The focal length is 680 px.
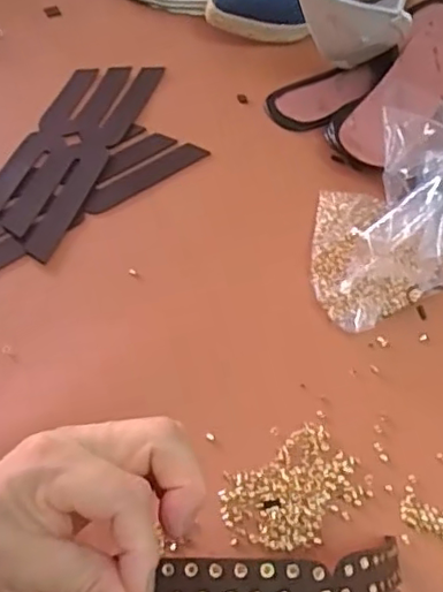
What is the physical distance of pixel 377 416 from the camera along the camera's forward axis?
1.313ft

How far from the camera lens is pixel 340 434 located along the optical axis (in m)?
0.393

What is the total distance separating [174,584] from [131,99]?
39.7 centimetres

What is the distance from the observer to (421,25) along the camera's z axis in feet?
1.901

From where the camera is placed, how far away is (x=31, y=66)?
570 mm

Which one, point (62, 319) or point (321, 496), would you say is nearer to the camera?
point (321, 496)

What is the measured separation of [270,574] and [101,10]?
0.527 m

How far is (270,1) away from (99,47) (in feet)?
0.492

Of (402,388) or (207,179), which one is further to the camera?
(207,179)

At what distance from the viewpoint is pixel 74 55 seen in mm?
575

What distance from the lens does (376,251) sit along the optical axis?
419 millimetres

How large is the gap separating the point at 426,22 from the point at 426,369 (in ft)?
1.071

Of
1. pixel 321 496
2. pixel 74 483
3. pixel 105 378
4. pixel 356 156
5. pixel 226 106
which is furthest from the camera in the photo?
pixel 226 106

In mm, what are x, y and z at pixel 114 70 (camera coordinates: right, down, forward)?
(-89, -187, 571)

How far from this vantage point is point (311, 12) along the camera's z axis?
50.4 centimetres

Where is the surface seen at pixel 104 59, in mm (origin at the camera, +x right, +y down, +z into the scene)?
(-98, -198, 574)

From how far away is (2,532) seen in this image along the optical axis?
25.7 cm

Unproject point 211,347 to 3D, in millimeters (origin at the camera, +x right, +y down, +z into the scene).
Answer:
(-6, 32, 425)

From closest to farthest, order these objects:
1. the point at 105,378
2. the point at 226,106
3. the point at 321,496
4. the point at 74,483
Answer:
the point at 74,483, the point at 321,496, the point at 105,378, the point at 226,106

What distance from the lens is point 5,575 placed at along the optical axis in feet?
0.839

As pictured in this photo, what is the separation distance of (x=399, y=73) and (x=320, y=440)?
322mm

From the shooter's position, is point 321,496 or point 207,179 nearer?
point 321,496

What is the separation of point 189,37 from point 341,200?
0.755ft
